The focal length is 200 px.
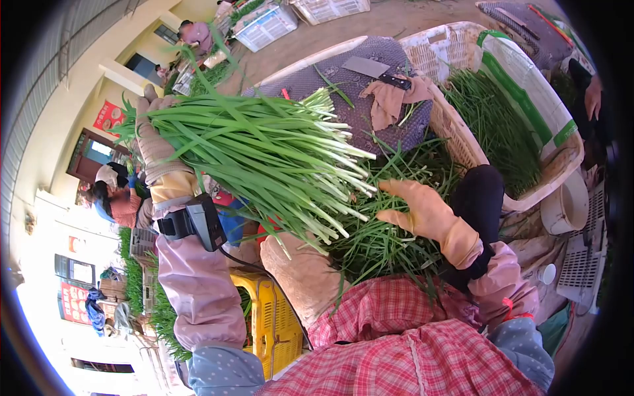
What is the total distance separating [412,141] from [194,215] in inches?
18.77

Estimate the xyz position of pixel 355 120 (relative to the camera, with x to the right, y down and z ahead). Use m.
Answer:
(0.118, -0.192, 0.506)

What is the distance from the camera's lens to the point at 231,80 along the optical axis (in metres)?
1.879

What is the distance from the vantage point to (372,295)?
0.333 meters

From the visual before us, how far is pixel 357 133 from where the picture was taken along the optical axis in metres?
0.495

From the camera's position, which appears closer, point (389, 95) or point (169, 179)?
point (169, 179)

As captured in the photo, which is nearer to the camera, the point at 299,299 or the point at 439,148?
the point at 299,299

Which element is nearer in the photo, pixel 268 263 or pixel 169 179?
pixel 169 179

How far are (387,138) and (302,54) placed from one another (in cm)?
144.9

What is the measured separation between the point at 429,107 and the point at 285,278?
56.0cm

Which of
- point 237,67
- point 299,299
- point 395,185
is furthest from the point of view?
point 237,67

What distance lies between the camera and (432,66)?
0.626 m

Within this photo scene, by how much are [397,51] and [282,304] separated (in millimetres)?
964

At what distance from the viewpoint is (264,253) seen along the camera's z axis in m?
0.470

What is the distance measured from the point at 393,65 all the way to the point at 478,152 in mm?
361

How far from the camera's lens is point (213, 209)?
0.705 feet

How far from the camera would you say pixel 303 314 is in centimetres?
42.2

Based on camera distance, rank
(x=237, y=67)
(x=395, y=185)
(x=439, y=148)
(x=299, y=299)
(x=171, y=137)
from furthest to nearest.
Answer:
(x=237, y=67) > (x=439, y=148) > (x=299, y=299) > (x=395, y=185) > (x=171, y=137)

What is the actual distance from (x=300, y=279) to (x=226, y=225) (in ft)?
1.305

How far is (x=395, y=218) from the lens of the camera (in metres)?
0.308

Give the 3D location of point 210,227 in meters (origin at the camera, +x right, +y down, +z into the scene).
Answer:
(-0.116, 0.040, 0.213)

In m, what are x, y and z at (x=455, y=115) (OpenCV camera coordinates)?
(0.368, -0.198, 0.394)

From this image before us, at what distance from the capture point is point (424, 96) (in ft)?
1.401
